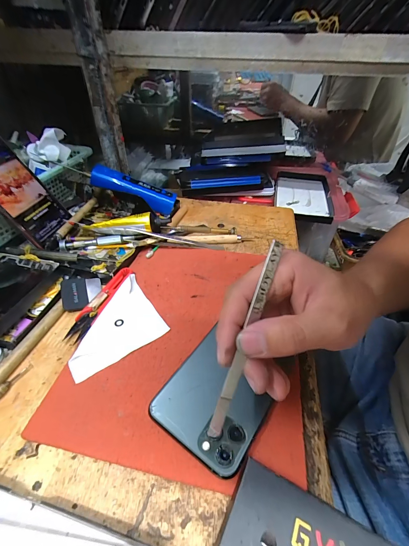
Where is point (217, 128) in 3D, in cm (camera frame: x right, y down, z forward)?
(3.2, -35.4, 63.5)

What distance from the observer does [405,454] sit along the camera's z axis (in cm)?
27.9

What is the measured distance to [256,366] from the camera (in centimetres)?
16.4

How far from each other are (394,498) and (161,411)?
0.941 feet

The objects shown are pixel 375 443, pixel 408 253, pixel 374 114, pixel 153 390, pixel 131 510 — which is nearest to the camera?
pixel 131 510

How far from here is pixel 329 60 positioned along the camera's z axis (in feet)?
1.022

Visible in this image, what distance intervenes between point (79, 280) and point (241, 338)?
0.699ft

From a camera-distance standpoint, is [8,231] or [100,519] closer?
[100,519]

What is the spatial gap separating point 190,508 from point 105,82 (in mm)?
458

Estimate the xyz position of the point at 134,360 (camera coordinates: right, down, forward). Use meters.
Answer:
(-0.062, 0.078, 0.230)

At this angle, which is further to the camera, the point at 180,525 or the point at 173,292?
the point at 173,292

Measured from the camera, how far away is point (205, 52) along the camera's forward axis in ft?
1.059

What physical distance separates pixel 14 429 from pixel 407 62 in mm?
532

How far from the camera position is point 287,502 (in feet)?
0.490

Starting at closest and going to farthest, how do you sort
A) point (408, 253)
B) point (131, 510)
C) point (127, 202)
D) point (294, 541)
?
point (294, 541) < point (131, 510) < point (408, 253) < point (127, 202)

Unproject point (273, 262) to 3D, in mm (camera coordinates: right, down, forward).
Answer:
(45, -7, 169)

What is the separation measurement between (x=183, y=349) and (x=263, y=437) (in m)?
0.093

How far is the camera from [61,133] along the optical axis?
0.370 m

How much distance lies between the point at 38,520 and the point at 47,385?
0.292ft

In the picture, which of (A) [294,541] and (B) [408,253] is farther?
(B) [408,253]

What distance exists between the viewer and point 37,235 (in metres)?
0.325

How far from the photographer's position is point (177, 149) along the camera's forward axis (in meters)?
0.847

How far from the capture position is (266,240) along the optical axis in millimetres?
375
